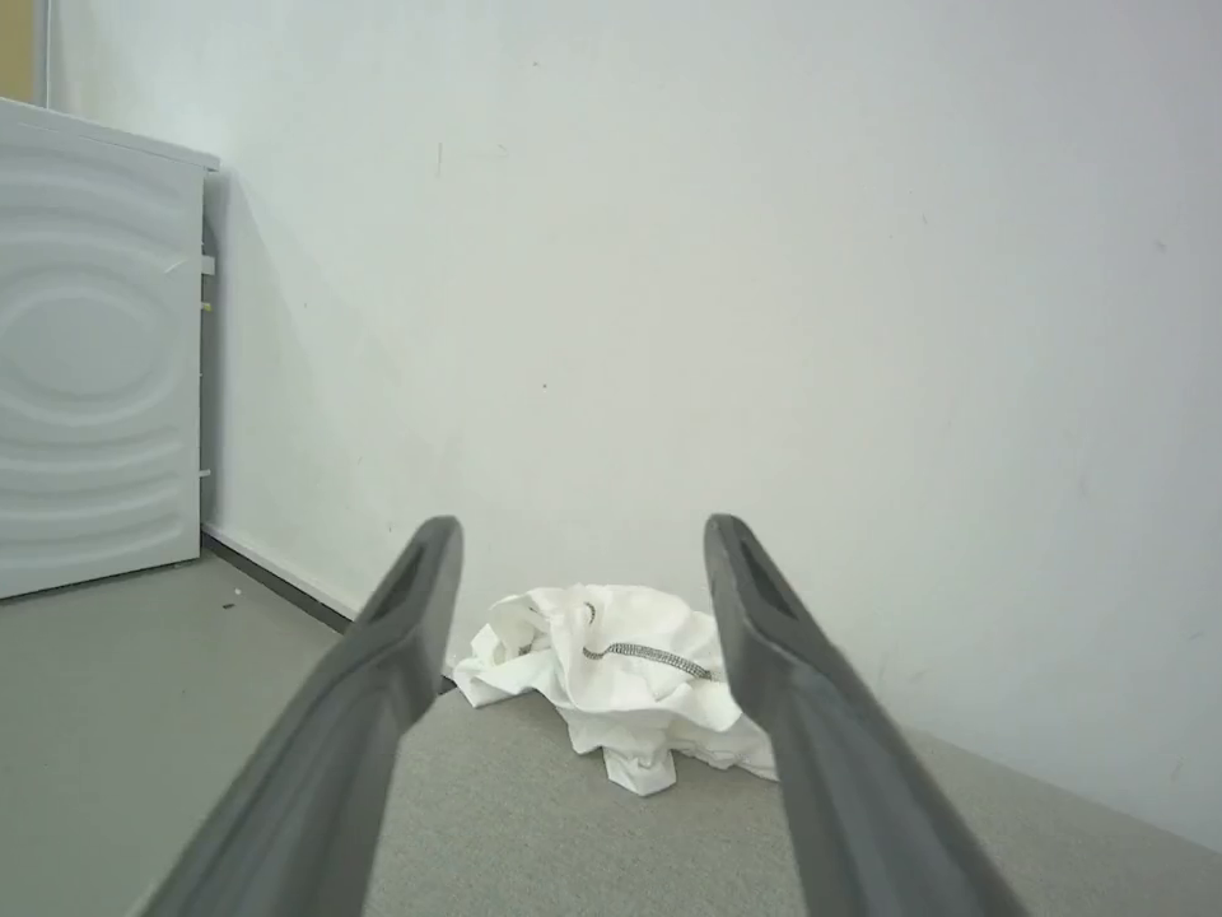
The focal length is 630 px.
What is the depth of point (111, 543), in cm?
125.5
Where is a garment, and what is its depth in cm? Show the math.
Pixel: (621, 670)
Edges: (601, 748), (683, 599)
Apparent size = √((683 − 601)² + (748 − 599)²) = 170 px
Real size ≈ 12.5 cm
Depth = focal length × real size ÷ apparent size = 630 × 12.5 ÷ 170 = 46.3 cm
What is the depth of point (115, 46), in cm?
147.6
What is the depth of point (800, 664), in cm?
7.1
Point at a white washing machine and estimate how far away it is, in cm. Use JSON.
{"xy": [37, 343], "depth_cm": 106.9}
